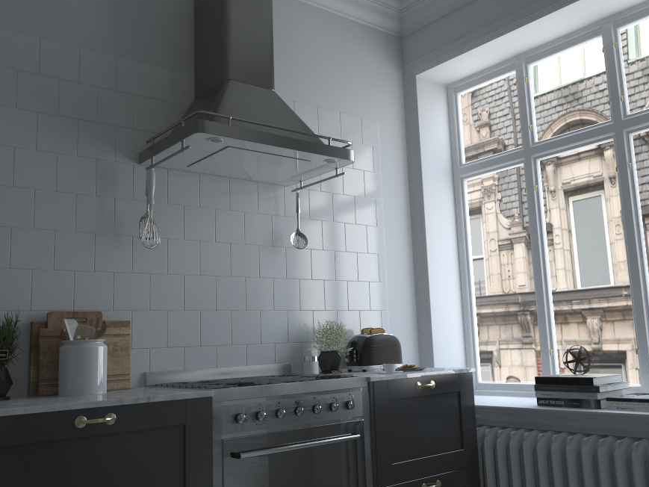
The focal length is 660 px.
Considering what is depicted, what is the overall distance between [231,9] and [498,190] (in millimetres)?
1957

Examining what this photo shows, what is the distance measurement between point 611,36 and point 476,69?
0.89m

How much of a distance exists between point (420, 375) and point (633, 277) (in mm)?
1231

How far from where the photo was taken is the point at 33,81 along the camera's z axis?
283cm

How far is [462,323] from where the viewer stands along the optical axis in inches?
165

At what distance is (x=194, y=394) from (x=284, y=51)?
2085 mm

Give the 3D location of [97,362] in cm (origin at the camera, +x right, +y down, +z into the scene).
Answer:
(-87, 45, 257)

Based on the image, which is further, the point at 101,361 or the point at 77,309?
the point at 77,309

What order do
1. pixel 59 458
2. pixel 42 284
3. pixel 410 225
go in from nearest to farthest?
pixel 59 458
pixel 42 284
pixel 410 225

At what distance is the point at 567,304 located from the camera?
3.67 metres

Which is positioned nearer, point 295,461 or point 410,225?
point 295,461

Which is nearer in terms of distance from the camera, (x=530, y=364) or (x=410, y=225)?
(x=530, y=364)

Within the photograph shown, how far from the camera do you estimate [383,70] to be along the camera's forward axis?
4.19m

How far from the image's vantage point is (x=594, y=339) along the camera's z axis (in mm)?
3528

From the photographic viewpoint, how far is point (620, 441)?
2.81 meters

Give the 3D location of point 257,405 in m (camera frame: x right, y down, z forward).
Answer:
(-0.26, 0.63, 2.58)

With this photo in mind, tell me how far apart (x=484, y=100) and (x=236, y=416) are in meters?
2.69

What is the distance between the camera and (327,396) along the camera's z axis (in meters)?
2.80

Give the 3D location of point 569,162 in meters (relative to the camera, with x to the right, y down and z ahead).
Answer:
(1.39, -0.46, 3.71)

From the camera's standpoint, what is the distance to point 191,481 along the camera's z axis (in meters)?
2.37

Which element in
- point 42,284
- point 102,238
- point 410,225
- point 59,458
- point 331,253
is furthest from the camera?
point 410,225

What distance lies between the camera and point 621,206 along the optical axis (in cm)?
343

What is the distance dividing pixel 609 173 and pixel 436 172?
1092 millimetres
